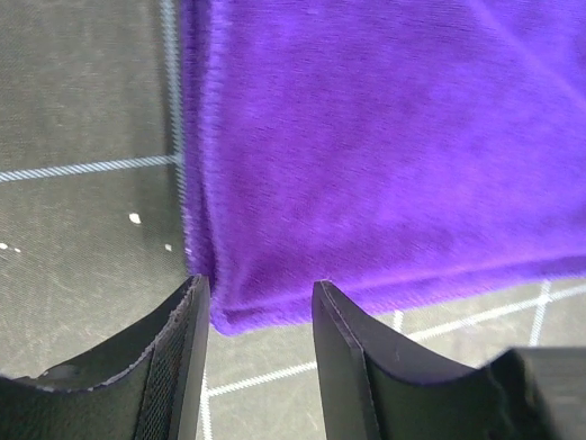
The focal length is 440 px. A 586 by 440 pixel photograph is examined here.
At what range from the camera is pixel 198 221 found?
0.162m

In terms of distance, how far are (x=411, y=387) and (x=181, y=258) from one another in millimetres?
134

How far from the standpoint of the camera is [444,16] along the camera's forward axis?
0.175 m

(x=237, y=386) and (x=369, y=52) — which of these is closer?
(x=369, y=52)

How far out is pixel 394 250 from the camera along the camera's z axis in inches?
7.80

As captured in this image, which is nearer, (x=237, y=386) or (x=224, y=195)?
(x=224, y=195)

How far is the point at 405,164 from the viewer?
19.1cm

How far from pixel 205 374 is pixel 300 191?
92mm

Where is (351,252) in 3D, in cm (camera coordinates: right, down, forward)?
(2.5, 1.4, 19.0)

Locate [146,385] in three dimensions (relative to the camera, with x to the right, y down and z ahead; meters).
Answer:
(-0.024, 0.027, 0.070)

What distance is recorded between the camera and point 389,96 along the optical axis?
0.180 meters

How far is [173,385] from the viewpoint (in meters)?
0.090

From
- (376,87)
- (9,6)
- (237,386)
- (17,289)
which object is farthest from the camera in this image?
(237,386)

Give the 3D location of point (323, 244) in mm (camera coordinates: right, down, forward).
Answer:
(12, 10, 183)

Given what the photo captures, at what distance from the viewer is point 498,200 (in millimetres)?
222

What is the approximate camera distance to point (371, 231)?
192mm

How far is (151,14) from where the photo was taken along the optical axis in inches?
5.66

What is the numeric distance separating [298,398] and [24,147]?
166mm

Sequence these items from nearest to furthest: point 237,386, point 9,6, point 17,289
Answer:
point 9,6 < point 17,289 < point 237,386

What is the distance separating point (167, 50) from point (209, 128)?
1.17 inches

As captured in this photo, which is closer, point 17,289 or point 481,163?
point 17,289

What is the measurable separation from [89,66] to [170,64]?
0.026 meters
